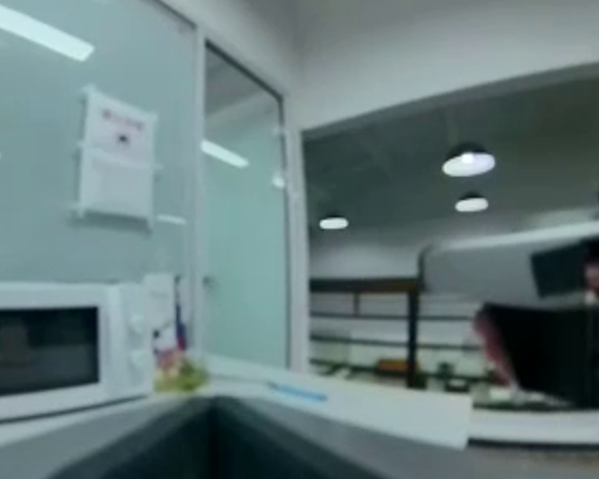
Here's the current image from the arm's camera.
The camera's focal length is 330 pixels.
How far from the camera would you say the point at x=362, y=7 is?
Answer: 2.28 metres.
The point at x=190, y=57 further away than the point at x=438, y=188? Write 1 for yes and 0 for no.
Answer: 0
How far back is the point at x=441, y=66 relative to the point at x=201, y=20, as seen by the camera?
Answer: 0.51 metres.
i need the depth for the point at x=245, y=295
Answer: 1.83 metres.
